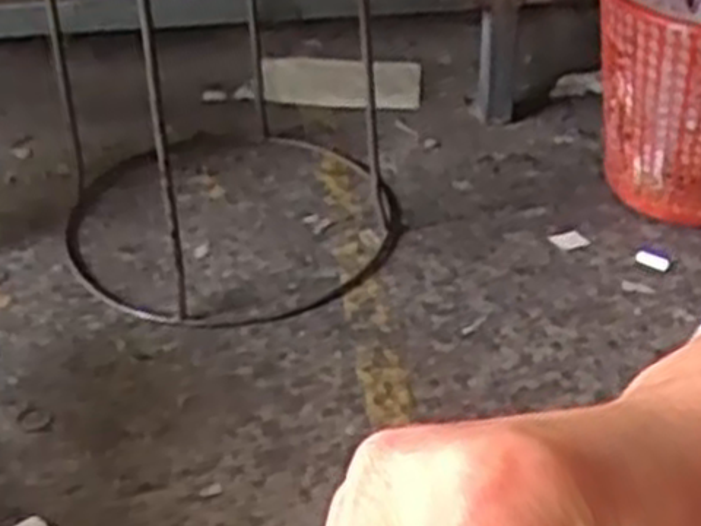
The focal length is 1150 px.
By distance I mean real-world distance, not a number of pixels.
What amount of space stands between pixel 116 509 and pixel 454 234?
0.487 m

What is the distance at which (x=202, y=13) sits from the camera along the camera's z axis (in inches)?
49.48

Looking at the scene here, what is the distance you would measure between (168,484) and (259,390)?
0.128 meters

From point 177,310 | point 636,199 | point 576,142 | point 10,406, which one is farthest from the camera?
point 576,142

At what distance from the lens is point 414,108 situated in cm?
146.7

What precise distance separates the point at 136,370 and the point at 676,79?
58.9 centimetres

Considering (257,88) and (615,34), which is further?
(257,88)

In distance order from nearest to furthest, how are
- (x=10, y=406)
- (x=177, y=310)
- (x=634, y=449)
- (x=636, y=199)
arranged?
(x=634, y=449), (x=10, y=406), (x=177, y=310), (x=636, y=199)

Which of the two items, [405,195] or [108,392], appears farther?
[405,195]

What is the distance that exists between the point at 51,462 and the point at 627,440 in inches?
32.35

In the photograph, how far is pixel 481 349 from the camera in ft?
3.543

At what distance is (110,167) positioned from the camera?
50.87 inches

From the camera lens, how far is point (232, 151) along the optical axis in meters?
1.365

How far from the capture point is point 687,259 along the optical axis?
1200 mm

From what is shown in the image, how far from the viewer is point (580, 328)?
3.645 feet

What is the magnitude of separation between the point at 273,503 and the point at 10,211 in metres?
0.487

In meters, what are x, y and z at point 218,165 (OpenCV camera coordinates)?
(-0.150, -0.110, 1.337)

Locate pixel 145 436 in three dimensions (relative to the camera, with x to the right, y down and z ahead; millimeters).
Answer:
(-174, 147, 984)

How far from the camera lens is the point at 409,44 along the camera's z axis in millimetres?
1583

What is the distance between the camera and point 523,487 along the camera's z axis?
177mm

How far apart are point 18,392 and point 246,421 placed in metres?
0.202

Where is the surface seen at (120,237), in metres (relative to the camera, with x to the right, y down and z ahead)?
(-0.234, -0.025, 1.191)

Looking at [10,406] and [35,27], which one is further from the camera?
[35,27]
